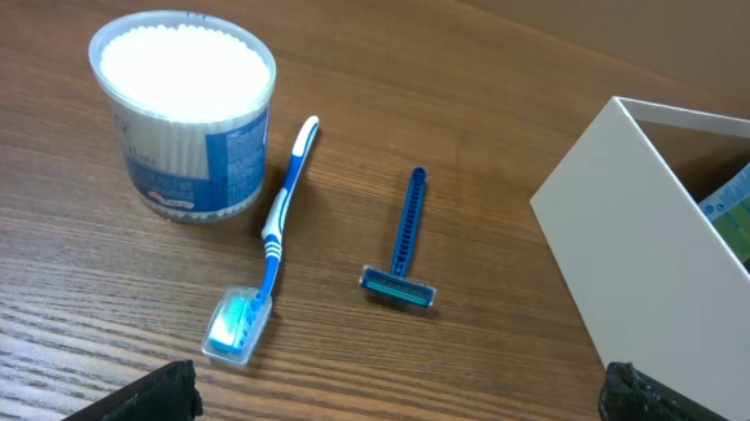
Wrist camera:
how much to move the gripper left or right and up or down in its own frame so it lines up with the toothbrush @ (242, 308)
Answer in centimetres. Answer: left: 7.6 cm and down: 4.9 cm
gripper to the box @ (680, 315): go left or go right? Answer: right
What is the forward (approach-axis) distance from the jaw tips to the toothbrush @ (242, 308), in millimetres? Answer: 95 mm
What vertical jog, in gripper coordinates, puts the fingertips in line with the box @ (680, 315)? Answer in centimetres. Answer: down: 6.0 cm
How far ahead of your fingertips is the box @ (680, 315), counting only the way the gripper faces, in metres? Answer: 0.105 m
